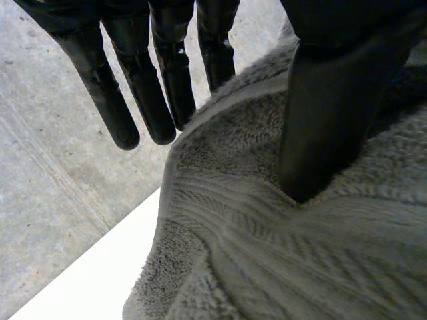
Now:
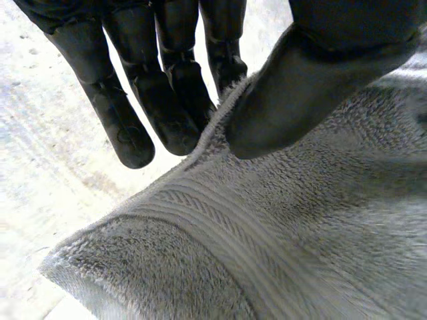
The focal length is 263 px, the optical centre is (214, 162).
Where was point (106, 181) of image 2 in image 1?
[94, 174]
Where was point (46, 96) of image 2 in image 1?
[39, 78]
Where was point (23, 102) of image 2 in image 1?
[13, 81]
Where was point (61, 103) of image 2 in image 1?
[54, 87]
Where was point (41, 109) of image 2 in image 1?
[32, 91]
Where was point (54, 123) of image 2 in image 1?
[44, 106]
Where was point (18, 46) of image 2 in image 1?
[16, 26]
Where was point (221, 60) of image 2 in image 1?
moved
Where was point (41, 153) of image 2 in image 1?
[25, 136]
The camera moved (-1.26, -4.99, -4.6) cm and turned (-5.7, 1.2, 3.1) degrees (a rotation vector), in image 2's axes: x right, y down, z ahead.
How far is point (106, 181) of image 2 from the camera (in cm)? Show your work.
Match in image 1: (94, 174)
Lens distortion: small
Corrected for the turn = (94, 174) rotated by (5.7, -1.2, -3.1) degrees = (88, 155)
Shift in y = 155 − 181 = -26 px
Pixels from centre = 155 − 162 = -7 px
Depth = (focal length × move down − pixels from centre × move ahead) ÷ shift = (263 × (-4.99) − (-7) × (-4.6)) ÷ (-26) = (-1312.37 − 32.2) ÷ (-26) = -1344.57 ÷ (-26) = 51.7 cm
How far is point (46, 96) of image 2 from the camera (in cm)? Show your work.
Match in image 1: (39, 78)
Lens distortion: small
Corrected for the turn = (39, 78) rotated by (5.7, -1.2, -3.1) degrees = (19, 57)
Shift in y = 57 − 96 = -39 px
Pixels from centre = 57 − 162 = -105 px
Depth = (focal length × move down − pixels from centre × move ahead) ÷ shift = (263 × (-4.99) − (-105) × (-4.6)) ÷ (-39) = (-1312.37 − 483) ÷ (-39) = -1795.37 ÷ (-39) = 46.0 cm
